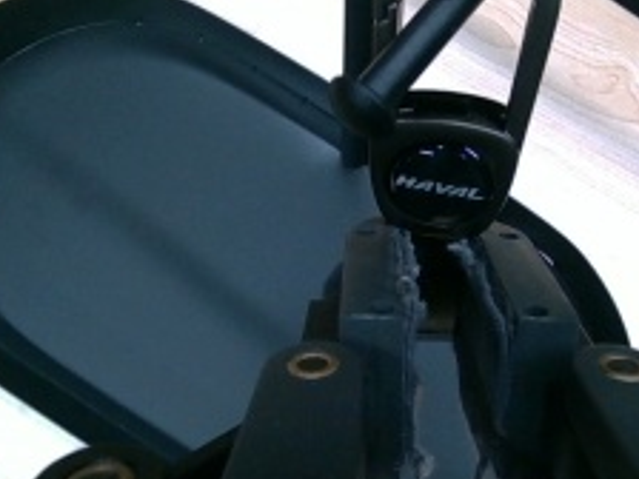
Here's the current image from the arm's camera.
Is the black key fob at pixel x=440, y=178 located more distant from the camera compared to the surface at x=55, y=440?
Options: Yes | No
No
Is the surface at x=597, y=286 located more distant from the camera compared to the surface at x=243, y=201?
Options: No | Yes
No
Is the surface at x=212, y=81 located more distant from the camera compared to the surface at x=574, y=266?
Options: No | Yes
Yes
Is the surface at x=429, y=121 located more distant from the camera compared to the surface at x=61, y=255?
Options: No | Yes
No
